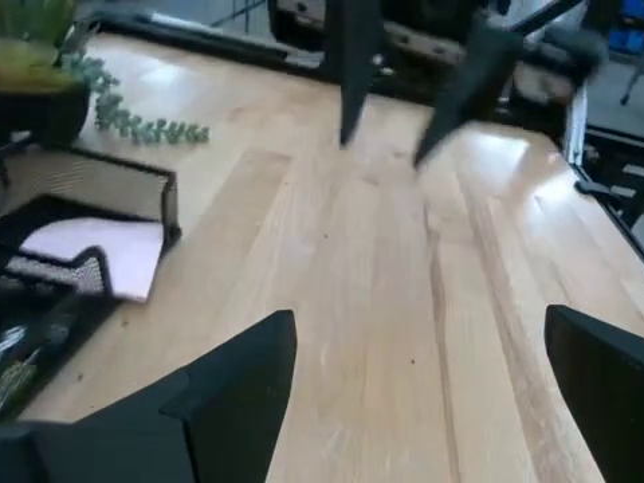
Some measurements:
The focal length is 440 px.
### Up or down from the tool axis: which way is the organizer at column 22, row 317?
down

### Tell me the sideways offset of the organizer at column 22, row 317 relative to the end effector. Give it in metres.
0.188 metres to the left

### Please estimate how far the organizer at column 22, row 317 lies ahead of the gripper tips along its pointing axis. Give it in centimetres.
9.3 centimetres

